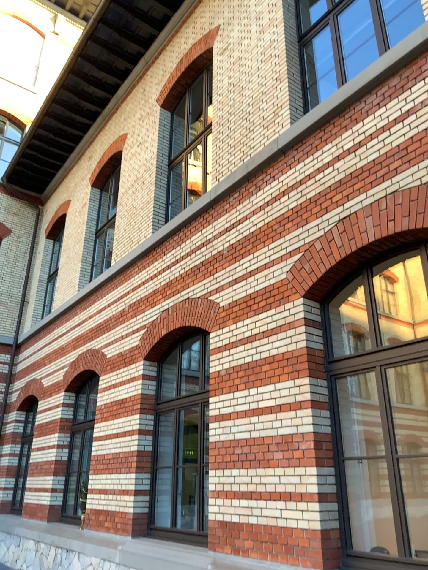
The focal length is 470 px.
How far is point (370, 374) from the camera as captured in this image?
4184 millimetres

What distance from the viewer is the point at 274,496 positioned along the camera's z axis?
14.2 ft

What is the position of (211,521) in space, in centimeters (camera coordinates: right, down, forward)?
(-1, 251, 489)

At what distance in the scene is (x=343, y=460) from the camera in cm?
412

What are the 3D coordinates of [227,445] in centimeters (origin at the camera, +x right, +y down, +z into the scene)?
(15, 175, 498)

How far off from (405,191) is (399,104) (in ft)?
2.94

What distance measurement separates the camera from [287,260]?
4.94m

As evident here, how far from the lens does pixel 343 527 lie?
3.96m

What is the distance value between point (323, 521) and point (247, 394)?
136 cm

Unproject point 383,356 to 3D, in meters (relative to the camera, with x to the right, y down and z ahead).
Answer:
(1.47, 0.67, 4.08)

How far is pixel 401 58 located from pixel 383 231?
1.65 meters

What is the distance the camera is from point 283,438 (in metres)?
4.42

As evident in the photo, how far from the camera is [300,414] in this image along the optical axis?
4.36 meters

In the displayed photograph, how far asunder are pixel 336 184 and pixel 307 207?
37cm

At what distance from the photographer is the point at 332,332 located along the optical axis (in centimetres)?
463

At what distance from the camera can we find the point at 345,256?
4.38 m
